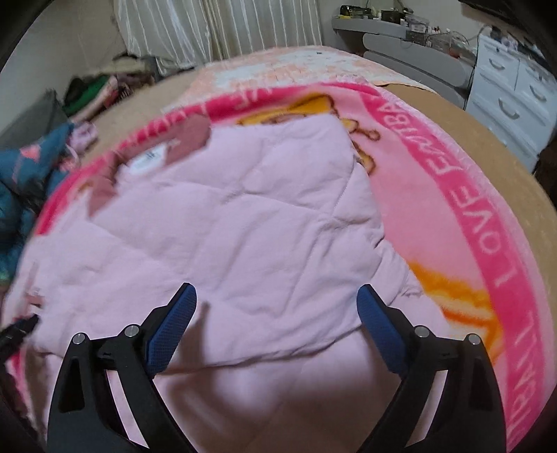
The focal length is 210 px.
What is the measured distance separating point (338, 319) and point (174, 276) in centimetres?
10.3

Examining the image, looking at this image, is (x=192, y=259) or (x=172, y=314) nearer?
(x=172, y=314)

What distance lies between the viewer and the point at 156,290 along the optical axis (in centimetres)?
11.9

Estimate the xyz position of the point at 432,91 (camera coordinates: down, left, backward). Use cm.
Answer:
(-38.8, -43.9, -38.5)

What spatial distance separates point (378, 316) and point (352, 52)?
2.665 meters

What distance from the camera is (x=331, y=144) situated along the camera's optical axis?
16.0cm

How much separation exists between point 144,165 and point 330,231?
291 millimetres

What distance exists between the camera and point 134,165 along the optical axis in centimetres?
27.8

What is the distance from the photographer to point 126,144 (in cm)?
33.3

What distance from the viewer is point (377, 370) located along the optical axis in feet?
0.290

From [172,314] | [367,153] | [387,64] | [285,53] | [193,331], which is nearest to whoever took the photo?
[172,314]

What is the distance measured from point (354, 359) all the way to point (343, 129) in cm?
18.2

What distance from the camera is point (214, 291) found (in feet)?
0.385

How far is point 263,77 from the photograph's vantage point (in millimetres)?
507

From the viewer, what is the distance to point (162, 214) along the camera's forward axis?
0.493 feet

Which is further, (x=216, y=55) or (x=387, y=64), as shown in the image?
(x=216, y=55)

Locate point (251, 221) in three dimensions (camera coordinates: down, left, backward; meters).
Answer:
(-0.005, 0.016, -0.131)

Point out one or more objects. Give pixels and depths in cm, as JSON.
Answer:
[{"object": "peach blanket", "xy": [295, 66], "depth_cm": 56.1}]
